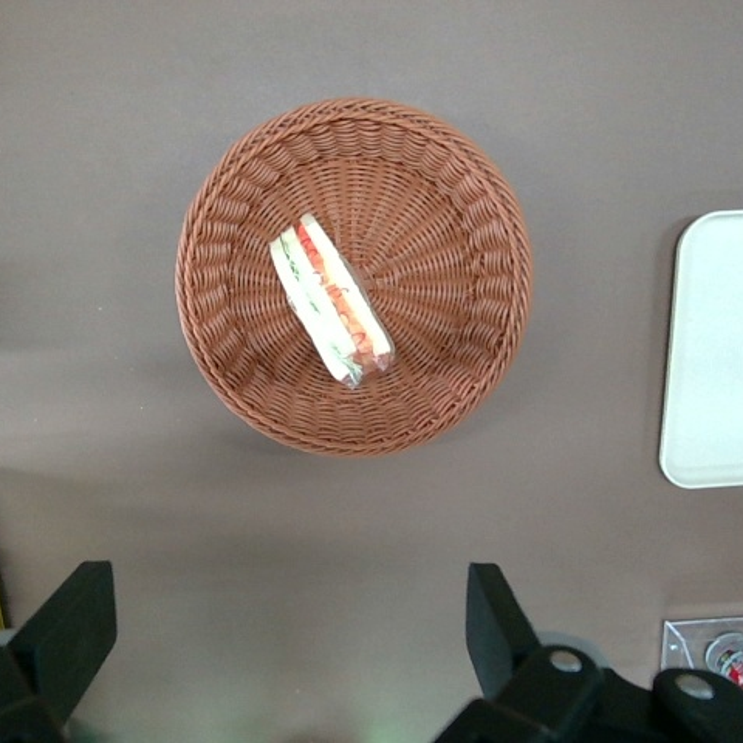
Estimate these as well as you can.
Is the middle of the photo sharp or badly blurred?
Fairly sharp
Give the horizontal offset in the image from the fingertips to the spot at 460,172. A rough figure will do.
11 cm right
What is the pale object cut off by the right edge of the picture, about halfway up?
It is a pale, flat, rounded-corner rectangular object that looks like a tray.
How far must you still advance to be level with the sandwich at 332,302? A rough figure will do.
31 cm
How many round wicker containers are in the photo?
Just one
Along the approach axis only, how far from the fingertips to the spot at 460,172? A rough figure will do.
36 cm
